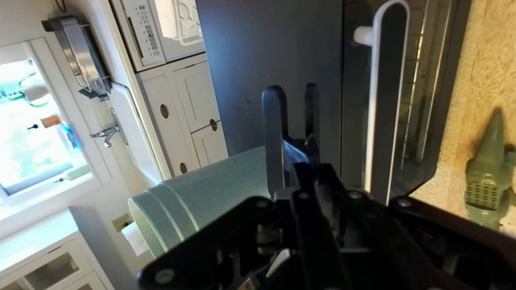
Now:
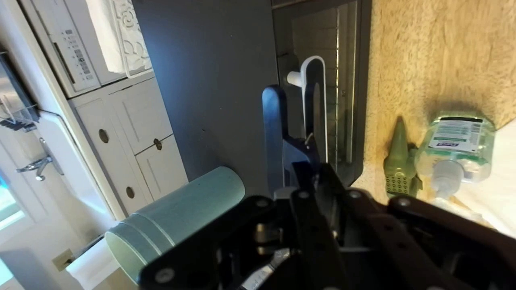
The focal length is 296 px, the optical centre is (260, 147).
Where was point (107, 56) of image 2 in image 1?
[163, 21]
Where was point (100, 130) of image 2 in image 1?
[162, 105]
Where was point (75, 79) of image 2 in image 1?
[143, 54]
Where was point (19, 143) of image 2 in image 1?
[94, 111]
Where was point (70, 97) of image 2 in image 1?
[137, 71]
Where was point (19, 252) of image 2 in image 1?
[86, 209]
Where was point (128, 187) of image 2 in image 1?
[182, 163]
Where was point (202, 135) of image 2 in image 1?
[246, 107]
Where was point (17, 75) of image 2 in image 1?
[96, 48]
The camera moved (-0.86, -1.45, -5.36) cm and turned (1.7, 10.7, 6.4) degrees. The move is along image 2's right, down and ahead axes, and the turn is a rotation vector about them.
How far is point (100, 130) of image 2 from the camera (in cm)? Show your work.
Same point in image 1: (162, 105)
Lens distortion: small
Without the rotation = (162, 105) rotated by (-1.7, -10.7, -6.4) degrees = (92, 126)
Shift in x = 92 - 100 = -8 px, too small to triangulate
Depth: about 135.6 cm
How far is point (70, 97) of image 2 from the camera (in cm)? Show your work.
Same point in image 1: (137, 71)
Lens distortion: small
Without the rotation = (137, 71) rotated by (-1.7, -10.7, -6.4) degrees = (59, 92)
Shift in x = 59 - 70 = -11 px
Pixels from centre = 59 - 260 = -201 px
Depth = (focal length * move right - pixels from centre * move ahead) / shift = (296 * (-0.86) - (-201) * (-5.36)) / (-11) = (-254.56 - 1077.36) / (-11) = -1331.92 / (-11) = 121.1 cm
